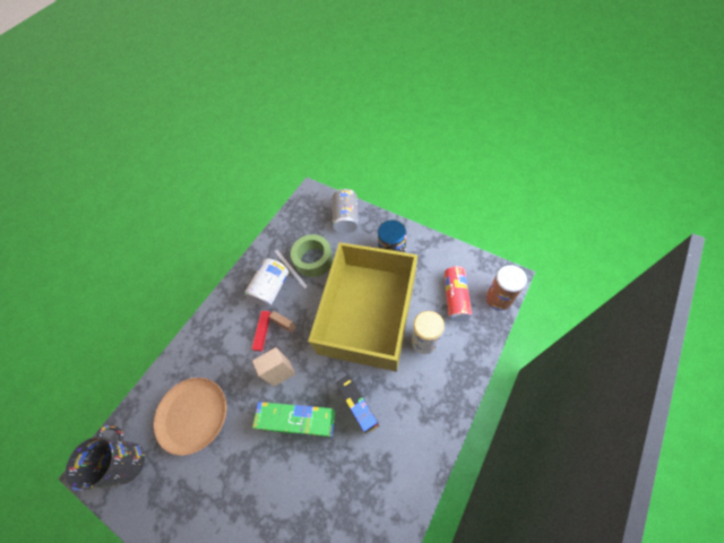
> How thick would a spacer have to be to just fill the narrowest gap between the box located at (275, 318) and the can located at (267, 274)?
around 0.026 m
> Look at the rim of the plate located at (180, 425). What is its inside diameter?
around 0.164 m
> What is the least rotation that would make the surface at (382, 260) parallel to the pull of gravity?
around 0°
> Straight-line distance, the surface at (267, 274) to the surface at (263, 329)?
around 0.141 m
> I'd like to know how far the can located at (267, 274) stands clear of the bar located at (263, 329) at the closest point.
around 0.012 m
